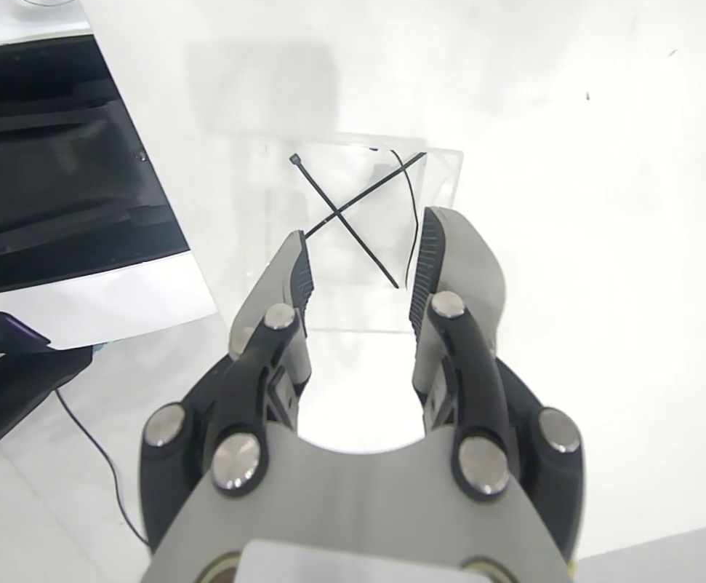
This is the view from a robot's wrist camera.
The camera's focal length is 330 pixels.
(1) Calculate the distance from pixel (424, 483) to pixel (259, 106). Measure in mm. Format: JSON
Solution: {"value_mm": 162}
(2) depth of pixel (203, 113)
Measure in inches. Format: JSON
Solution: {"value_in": 5.8}
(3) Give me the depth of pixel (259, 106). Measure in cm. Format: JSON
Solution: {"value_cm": 14.8}
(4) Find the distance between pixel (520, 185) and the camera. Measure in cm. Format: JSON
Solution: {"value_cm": 17.6}
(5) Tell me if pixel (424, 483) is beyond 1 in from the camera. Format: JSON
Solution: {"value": true}
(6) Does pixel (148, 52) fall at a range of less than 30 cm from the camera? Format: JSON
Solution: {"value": true}
